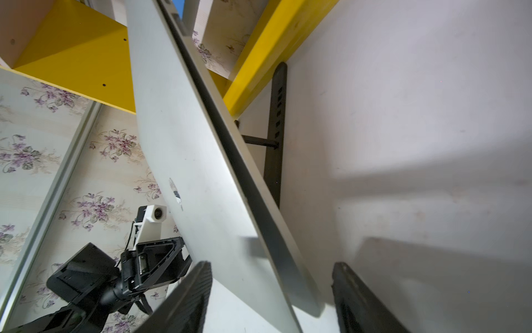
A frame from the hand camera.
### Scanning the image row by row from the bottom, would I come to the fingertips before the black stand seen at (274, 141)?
Yes.

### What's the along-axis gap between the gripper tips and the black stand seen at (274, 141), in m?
Around 0.135 meters to go.

